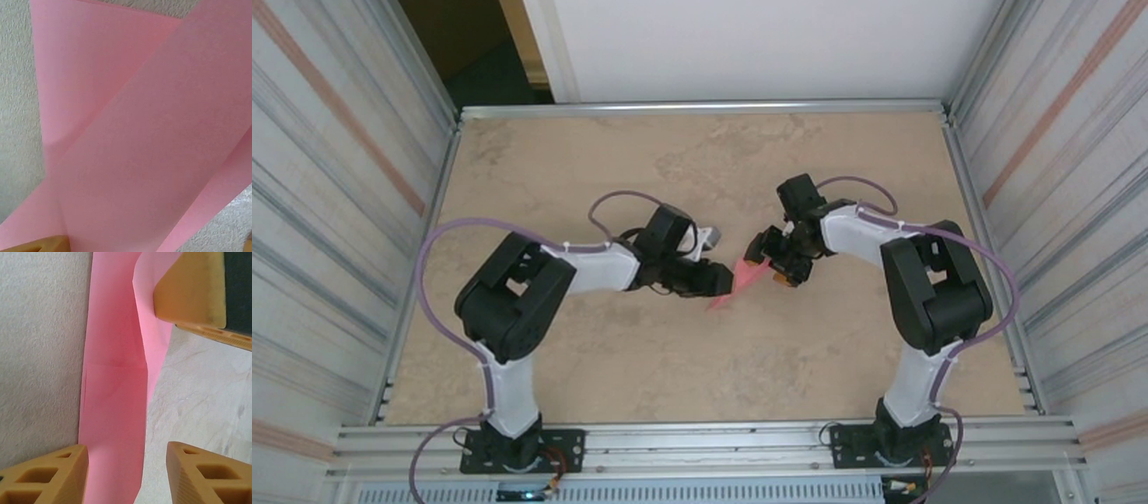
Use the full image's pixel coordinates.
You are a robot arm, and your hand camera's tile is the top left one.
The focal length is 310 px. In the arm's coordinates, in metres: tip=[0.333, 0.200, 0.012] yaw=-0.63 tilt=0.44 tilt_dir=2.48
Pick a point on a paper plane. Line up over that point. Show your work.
Paper plane: at (184, 124)
Spot straight below the gripper: (160, 249)
Gap right in the image: about 0.006 m
Gap up in the image: about 0.043 m
Image right, in the arm's axes = (cos(yaw), sin(yaw)) = (cos(-0.63), sin(-0.63)) = (0.808, -0.589)
Image up, in the arm's axes = (-sin(yaw), cos(yaw)) = (0.589, 0.808)
Move = gap right * image right + gap up * image up = 0.006 * (0.808, -0.589) + 0.043 * (0.589, 0.808) = (0.030, 0.031) m
New position = tip + move = (0.333, 0.200) + (0.030, 0.031) = (0.363, 0.231) m
Length of the move = sqrt(0.030^2 + 0.031^2) = 0.043 m
Lined up already (within 0.02 m)? 0.043 >= 0.02, so no
